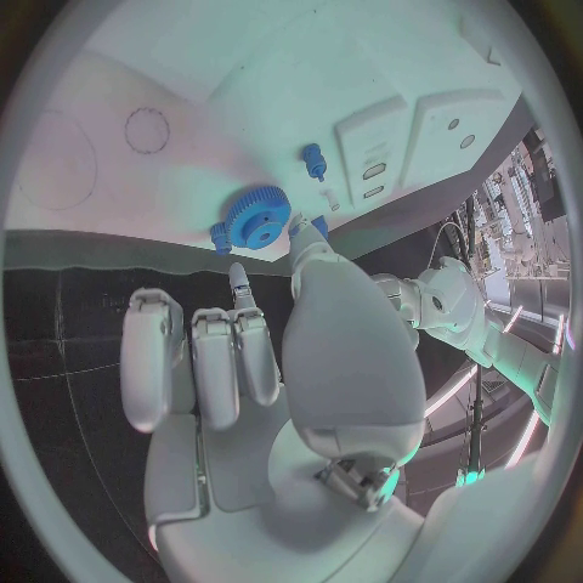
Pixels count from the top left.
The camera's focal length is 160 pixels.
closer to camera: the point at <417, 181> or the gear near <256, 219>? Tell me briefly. the gear near <256, 219>
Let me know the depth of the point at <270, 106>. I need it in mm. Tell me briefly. It's 66 millimeters away.
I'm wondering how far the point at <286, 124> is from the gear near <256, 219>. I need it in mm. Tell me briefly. Roughly 64 millimeters.
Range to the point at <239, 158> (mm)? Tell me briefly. About 92 millimeters.
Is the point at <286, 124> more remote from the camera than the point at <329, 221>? No.
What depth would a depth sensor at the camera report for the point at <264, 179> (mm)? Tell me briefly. Its depth is about 117 millimeters.
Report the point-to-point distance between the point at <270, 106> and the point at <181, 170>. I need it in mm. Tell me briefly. Best guess: 62 millimeters.
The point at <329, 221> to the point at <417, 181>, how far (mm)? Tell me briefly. I get 131 millimeters.
